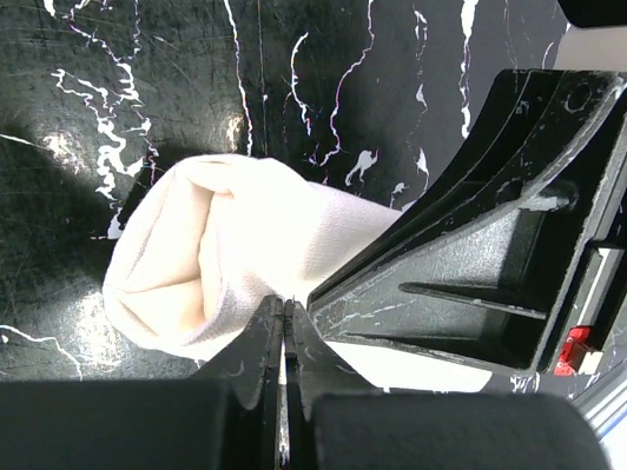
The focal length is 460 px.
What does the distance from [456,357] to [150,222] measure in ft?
0.382

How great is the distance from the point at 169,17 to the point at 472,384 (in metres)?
0.191

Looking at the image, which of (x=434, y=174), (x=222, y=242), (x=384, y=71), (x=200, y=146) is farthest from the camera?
(x=434, y=174)

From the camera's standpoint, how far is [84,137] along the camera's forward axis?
0.480 ft

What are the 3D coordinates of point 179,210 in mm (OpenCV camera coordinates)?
(-45, -8, 153)

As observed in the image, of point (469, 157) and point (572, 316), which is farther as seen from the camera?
point (469, 157)

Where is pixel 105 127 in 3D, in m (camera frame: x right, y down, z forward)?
(-0.069, -0.035, 0.150)

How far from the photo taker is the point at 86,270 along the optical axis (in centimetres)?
15.6

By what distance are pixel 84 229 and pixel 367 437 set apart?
0.481 ft

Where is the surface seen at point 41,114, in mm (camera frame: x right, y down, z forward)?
(-83, -37, 137)

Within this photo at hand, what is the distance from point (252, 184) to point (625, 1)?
0.134 m

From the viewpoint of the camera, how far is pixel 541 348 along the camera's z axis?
0.513 feet

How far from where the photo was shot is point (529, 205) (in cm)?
14.2

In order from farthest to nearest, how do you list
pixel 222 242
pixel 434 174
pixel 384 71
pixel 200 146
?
1. pixel 434 174
2. pixel 384 71
3. pixel 200 146
4. pixel 222 242

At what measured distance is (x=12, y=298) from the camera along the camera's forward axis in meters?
0.144

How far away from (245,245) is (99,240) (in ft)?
0.179

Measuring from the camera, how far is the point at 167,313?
15.3 cm

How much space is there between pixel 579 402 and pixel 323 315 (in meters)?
0.474

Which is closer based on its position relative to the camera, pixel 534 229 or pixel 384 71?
pixel 534 229

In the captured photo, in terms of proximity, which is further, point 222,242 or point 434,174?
point 434,174

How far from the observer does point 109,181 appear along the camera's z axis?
0.506ft

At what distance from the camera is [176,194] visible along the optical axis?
152mm

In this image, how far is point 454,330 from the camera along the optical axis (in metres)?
0.165
